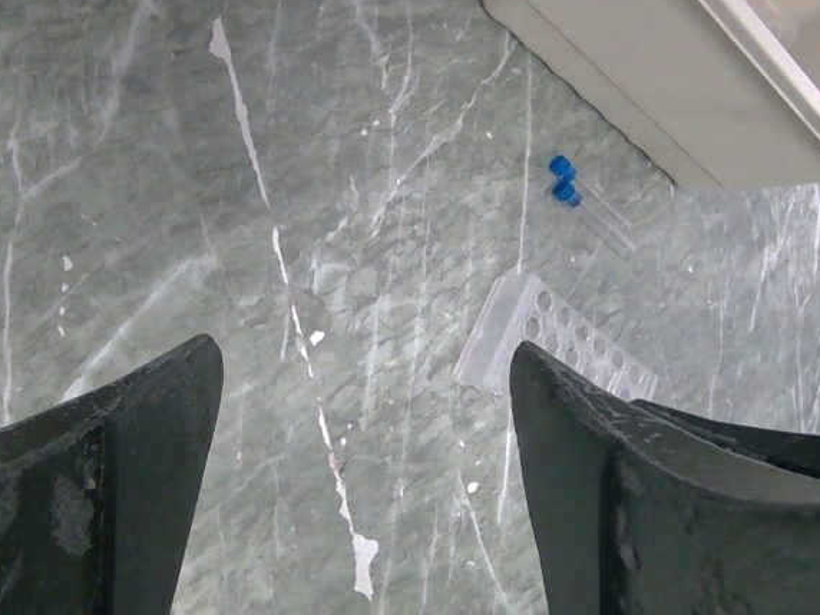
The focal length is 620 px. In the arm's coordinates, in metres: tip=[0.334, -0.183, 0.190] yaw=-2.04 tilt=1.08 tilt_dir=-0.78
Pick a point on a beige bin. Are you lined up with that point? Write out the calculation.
Beige bin: at (751, 69)
Where the gripper would land, going straight down: (193, 343)
Error right in the picture ≈ 0.262 m
Error up in the picture ≈ 0.151 m
Picture right, in the arm's axes = (cos(yaw), sin(yaw)) = (cos(-2.04), sin(-2.04)) = (-0.452, -0.892)
Picture up, in the arm's axes = (-sin(yaw), cos(yaw)) = (0.892, -0.452)
Move = error right × picture right + error up × picture up = 0.262 × (-0.452, -0.892) + 0.151 × (0.892, -0.452) = (0.016, -0.302) m
Target = tip + move = (0.334, -0.183) + (0.016, -0.302) = (0.350, -0.485) m
Distance to move = √(0.016² + (-0.302)²) = 0.302 m
Lined up (within 0.02 m)? 0.302 ≥ 0.02, so no
